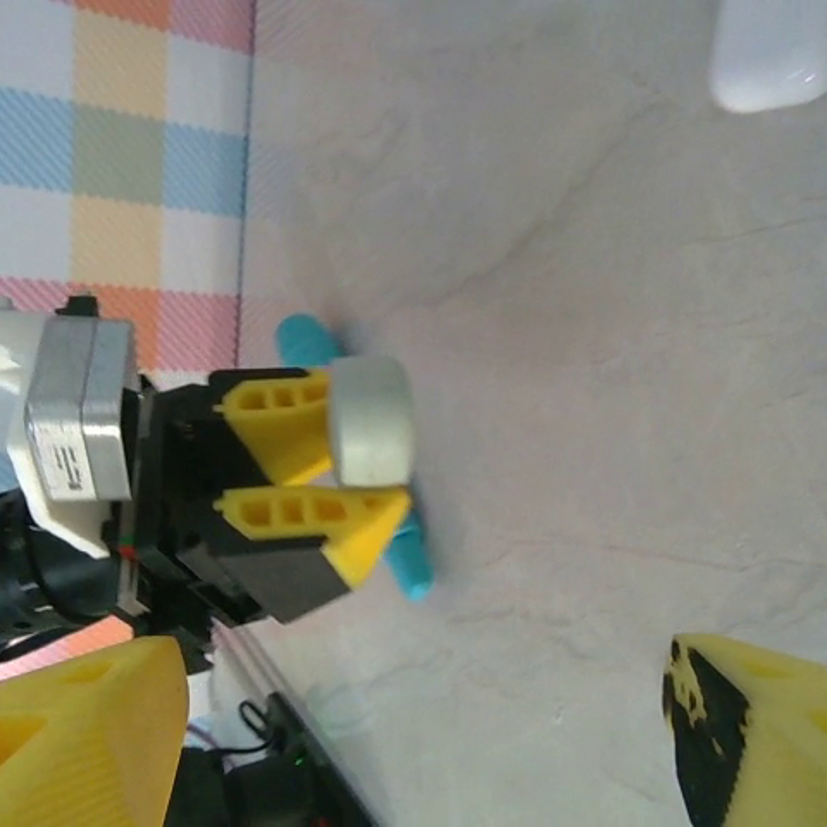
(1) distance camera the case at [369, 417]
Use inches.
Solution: Its depth is about 8.6 inches.
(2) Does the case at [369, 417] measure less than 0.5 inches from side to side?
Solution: no
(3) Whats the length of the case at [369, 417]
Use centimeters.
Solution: 4.4 centimeters, roughly.
